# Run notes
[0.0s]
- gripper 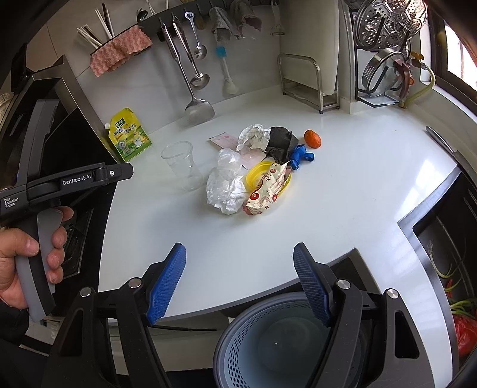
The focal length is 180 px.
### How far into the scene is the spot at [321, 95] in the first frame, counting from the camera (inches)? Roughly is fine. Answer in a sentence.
The distance from the camera to the spot at [321, 95] in the first frame is 16 inches.

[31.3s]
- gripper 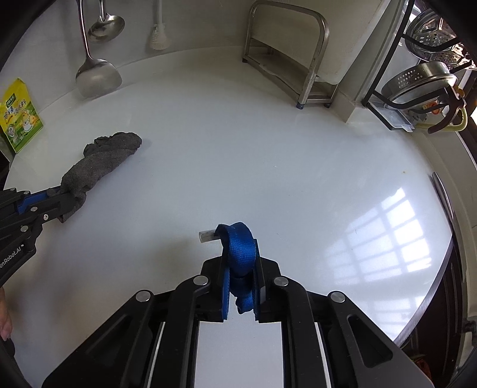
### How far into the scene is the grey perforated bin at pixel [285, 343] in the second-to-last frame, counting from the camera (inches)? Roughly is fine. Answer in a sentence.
The distance from the camera to the grey perforated bin at pixel [285, 343] in the second-to-last frame is 15 inches.

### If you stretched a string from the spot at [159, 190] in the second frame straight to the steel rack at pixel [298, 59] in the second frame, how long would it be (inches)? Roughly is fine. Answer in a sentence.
As the crow flies, the spot at [159, 190] in the second frame to the steel rack at pixel [298, 59] in the second frame is 11 inches.

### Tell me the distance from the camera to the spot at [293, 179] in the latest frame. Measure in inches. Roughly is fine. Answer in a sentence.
The distance between the lens and the spot at [293, 179] in the latest frame is 8 inches.

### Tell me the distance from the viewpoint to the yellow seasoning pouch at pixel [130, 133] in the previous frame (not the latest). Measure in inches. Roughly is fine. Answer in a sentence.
By my estimate, the yellow seasoning pouch at pixel [130, 133] in the previous frame (not the latest) is 21 inches from the camera.

